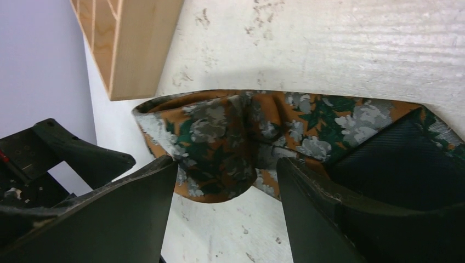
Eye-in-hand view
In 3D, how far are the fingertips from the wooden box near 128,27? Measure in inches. 6.1 inches in a straight line.
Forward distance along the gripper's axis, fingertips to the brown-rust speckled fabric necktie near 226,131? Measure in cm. Roughly 0.7 centimeters.
